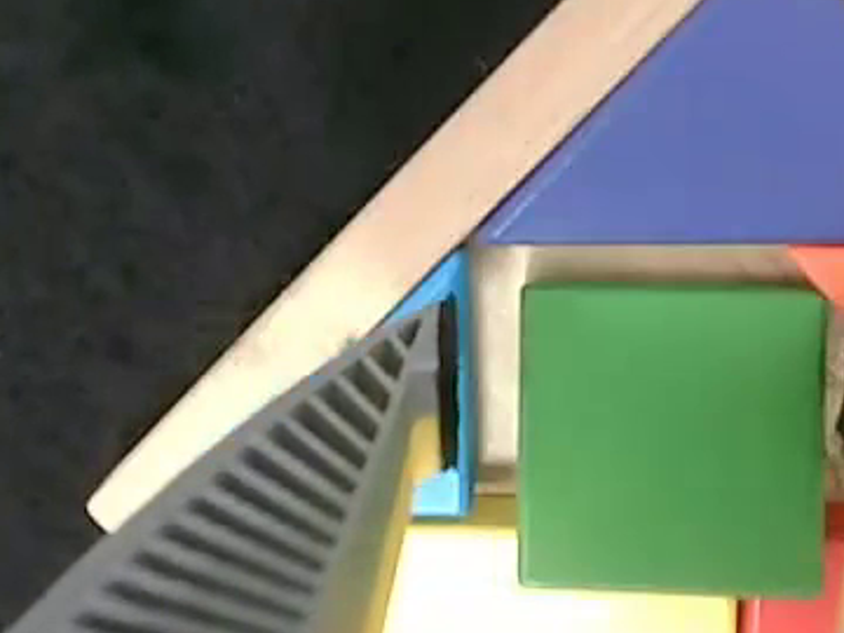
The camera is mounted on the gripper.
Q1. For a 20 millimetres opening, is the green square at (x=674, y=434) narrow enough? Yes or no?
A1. No

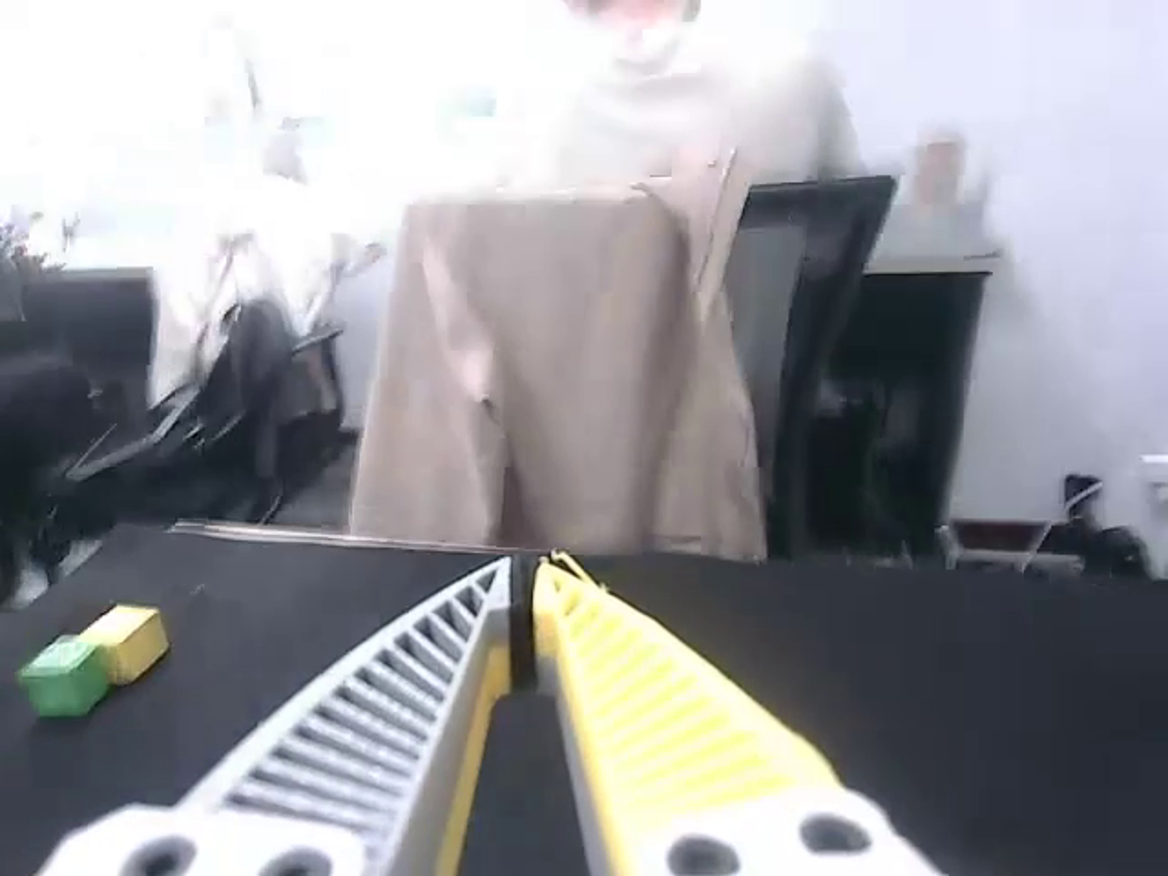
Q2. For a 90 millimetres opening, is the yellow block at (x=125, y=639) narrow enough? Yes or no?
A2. Yes

